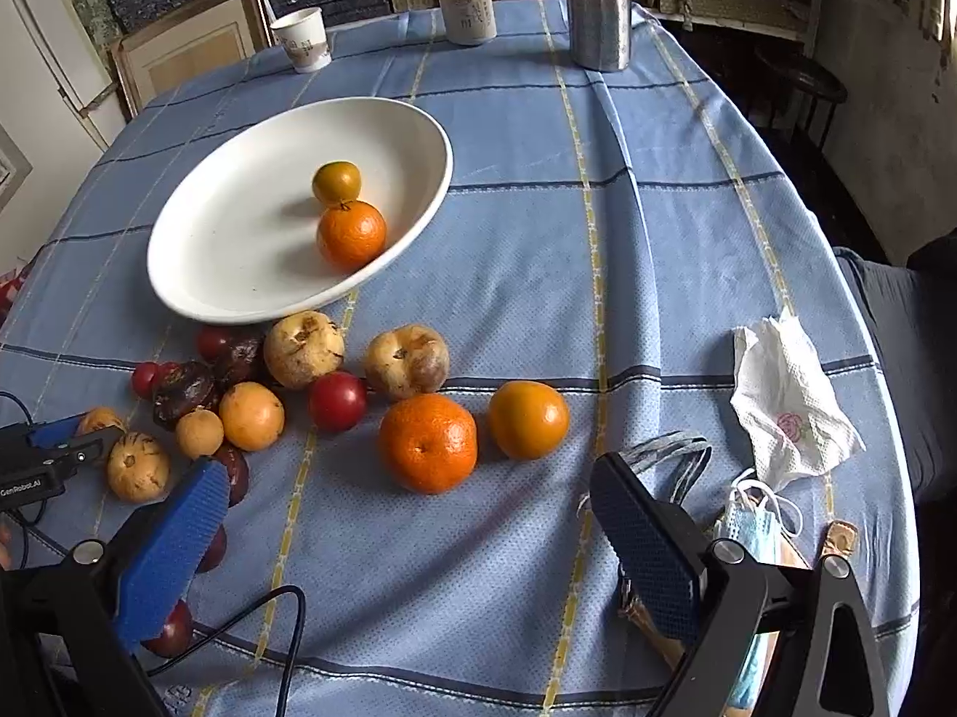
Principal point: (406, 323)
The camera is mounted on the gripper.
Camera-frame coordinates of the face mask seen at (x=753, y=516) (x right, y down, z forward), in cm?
(14.6, 7.9, 13.8)
